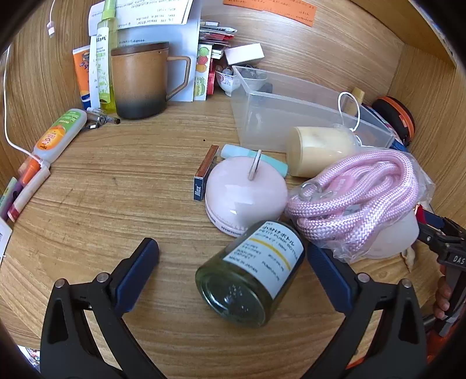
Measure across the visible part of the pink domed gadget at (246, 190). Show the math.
True span: about 6.0 cm
Edge pixels: (206, 209), (281, 175)
Apparent span = sqrt((281 - 206)^2 + (209 - 175)^2) = 82 px
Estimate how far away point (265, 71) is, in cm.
26.5
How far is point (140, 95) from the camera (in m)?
0.20
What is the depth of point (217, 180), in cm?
12.0
